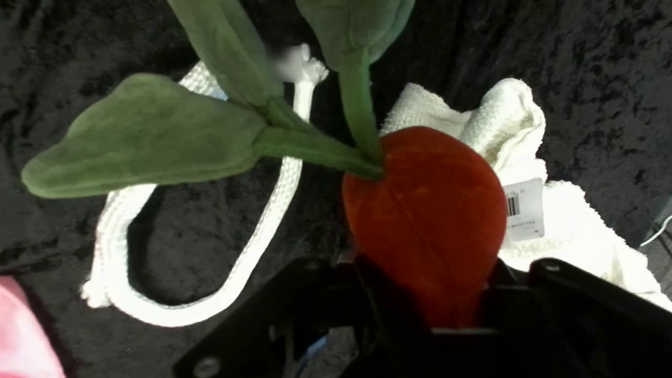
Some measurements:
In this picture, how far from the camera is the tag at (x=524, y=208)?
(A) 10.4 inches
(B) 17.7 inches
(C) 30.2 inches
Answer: (A) 10.4 inches
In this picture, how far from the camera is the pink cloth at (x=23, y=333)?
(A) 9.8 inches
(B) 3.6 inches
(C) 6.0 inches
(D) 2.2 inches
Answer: (A) 9.8 inches
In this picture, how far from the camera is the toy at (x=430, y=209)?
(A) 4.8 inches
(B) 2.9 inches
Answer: (A) 4.8 inches
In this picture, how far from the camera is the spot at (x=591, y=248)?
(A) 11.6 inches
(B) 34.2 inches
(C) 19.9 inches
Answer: (A) 11.6 inches
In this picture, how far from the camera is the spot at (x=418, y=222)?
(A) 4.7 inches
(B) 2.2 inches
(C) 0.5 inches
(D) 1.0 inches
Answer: (A) 4.7 inches
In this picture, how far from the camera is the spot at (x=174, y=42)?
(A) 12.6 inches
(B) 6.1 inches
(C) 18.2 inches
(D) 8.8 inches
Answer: (D) 8.8 inches
